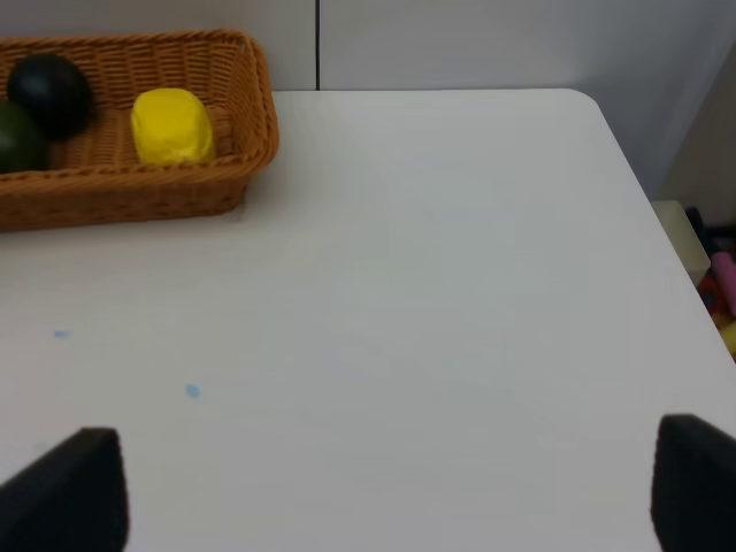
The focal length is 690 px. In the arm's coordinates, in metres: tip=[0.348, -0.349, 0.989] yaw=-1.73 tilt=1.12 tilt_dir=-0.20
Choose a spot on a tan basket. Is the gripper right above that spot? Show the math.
Tan basket: at (96, 183)
Where the gripper would land: below the picture
Offset right in the picture ≈ -0.168 m
Offset up in the picture ≈ 0.303 m
Picture right, in the arm's axes = (cos(yaw), sin(yaw)) = (cos(-1.73), sin(-1.73)) = (-0.159, -0.987)
Picture up, in the arm's axes = (-sin(yaw), cos(yaw)) = (0.987, -0.159)
Move = offset right × picture right + offset up × picture up = -0.168 × (-0.159, -0.987) + 0.303 × (0.987, -0.159) = (0.326, 0.118) m
Target = tip + move = (0.348, -0.349) + (0.326, 0.118) = (0.674, -0.231) m
Distance to move = √(0.326² + 0.118²) = 0.347 m
Lined up (within 0.02 m)? 0.347 ≥ 0.02, so no
